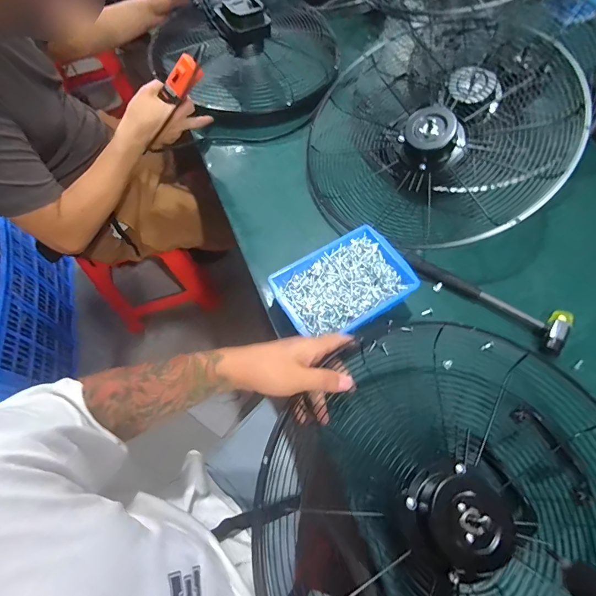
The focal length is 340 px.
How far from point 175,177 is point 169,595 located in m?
1.147

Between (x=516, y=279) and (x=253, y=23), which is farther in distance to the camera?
(x=253, y=23)

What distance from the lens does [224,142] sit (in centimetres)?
72.2

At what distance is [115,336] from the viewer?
1.317m

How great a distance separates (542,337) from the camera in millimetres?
533

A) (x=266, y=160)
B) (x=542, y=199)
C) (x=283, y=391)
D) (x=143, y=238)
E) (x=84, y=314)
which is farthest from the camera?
(x=84, y=314)

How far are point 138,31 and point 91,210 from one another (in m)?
0.546

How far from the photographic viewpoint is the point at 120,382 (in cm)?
40.6

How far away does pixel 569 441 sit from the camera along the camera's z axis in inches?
17.25

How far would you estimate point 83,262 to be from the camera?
101.8cm

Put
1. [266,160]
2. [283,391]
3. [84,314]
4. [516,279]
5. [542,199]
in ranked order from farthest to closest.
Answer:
1. [84,314]
2. [266,160]
3. [516,279]
4. [542,199]
5. [283,391]

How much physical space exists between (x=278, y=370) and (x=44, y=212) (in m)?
0.513

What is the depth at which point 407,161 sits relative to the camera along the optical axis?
25.47 inches

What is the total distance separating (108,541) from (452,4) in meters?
1.036

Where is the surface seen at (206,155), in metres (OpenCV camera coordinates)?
(-0.188, -0.293, 0.701)

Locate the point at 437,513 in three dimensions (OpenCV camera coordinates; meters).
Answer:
(0.147, 0.227, 0.361)

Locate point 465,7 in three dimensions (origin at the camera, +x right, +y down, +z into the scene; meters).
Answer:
(0.350, -0.607, 0.715)

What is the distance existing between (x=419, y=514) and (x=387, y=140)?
2.040 feet

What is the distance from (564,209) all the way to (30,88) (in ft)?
3.361

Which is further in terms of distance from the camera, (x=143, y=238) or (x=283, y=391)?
(x=143, y=238)

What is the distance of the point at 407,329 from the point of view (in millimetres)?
539

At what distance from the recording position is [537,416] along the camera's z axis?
1.540 ft

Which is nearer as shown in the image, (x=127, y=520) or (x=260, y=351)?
(x=127, y=520)
